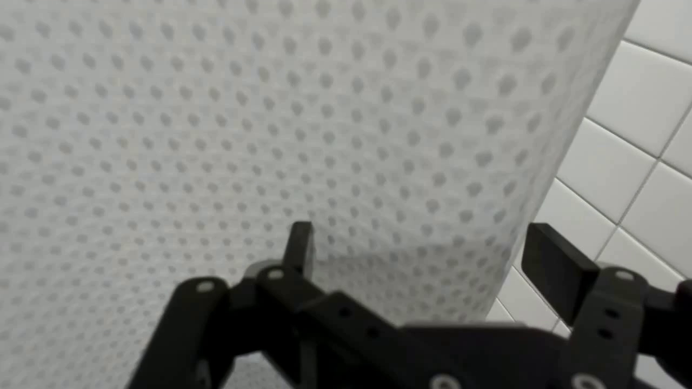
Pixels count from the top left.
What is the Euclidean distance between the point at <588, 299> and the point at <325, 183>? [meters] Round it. 0.10
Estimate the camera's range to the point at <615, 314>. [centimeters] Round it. 9
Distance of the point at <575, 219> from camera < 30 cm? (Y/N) N.
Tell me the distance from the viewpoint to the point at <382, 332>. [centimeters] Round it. 8
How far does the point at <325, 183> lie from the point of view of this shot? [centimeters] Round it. 16
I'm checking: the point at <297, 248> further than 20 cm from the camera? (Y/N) N.
